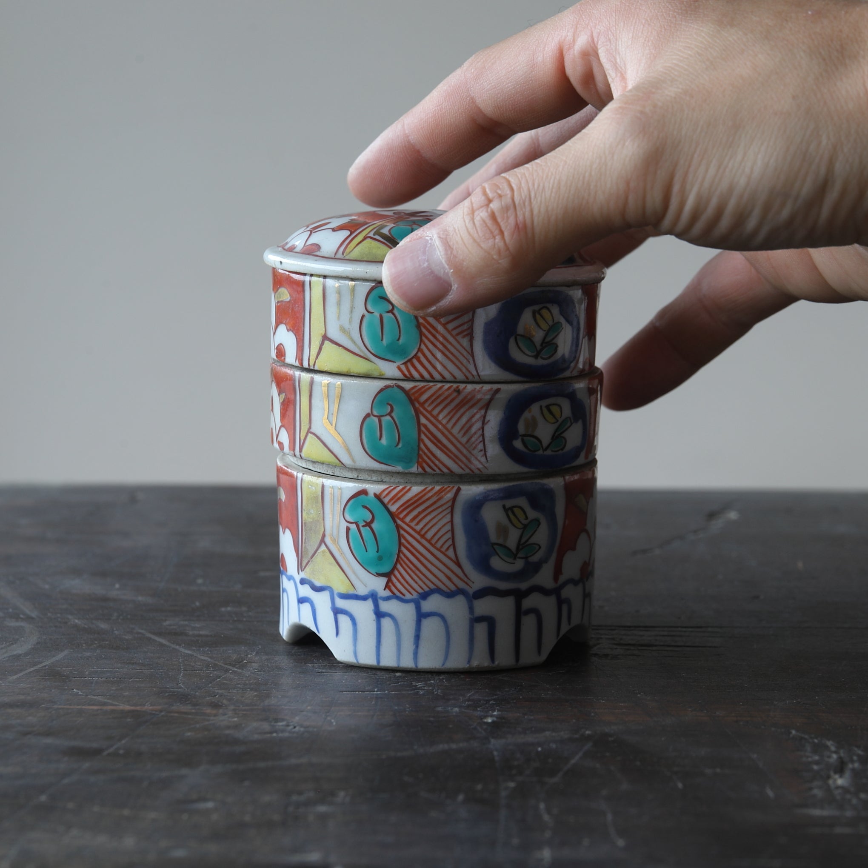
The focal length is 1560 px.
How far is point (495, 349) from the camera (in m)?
0.379
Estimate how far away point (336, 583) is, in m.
0.396
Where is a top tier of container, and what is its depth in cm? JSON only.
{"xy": [405, 342], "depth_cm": 37.8}
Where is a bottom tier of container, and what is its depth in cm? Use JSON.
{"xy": [436, 568], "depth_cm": 38.7}
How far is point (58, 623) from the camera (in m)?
0.428
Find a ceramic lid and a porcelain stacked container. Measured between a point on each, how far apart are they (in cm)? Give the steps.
Ceramic lid: at (377, 240), depth ≈ 38.0 cm
Porcelain stacked container: at (432, 457), depth ≈ 38.2 cm
Offset in the image plane ≈ 5.5 cm
Depth offset = 38.2 - 38.0 = 0.2 cm
Total distance = sqrt(offset in the image plane^2 + depth offset^2) = sqrt(5.5^2 + 0.2^2) = 5.5 cm
